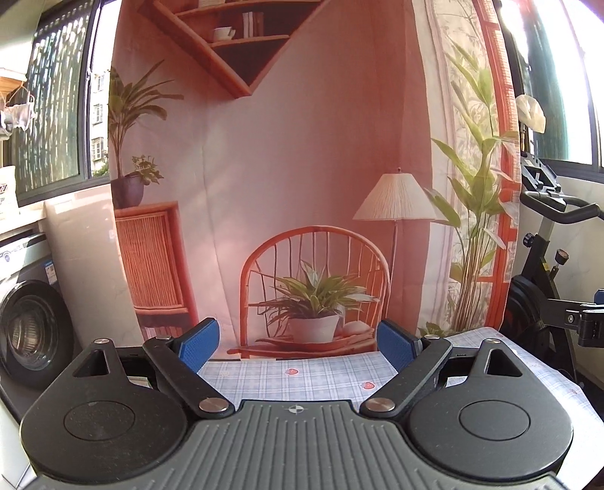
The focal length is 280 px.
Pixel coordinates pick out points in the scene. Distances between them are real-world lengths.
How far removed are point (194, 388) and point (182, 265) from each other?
2.290 feet

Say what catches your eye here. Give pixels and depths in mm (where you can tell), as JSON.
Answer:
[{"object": "washing machine", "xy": [30, 328]}, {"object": "blue checked cloth", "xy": [302, 377], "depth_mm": 633}, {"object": "printed backdrop", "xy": [302, 188], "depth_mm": 676}]

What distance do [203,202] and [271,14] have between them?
0.54 meters

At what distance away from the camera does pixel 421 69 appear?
1.964ft

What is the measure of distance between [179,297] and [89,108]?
3.757ft

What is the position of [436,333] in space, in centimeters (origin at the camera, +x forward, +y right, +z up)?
(84.5, 47.2, -26.7)

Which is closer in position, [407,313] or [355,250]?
[355,250]

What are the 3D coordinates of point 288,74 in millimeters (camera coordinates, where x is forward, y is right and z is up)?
(590, -19, 441)

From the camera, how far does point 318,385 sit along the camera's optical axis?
23.49 inches

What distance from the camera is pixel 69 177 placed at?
41.94 inches

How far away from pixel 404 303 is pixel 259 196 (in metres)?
0.52

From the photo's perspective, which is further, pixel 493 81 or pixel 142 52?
pixel 493 81

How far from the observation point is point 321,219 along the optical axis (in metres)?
0.70

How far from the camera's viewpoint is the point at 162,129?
60.6cm

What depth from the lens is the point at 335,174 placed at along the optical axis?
0.67 metres

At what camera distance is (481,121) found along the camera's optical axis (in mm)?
648

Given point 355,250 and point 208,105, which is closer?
point 208,105

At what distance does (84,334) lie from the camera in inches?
45.89
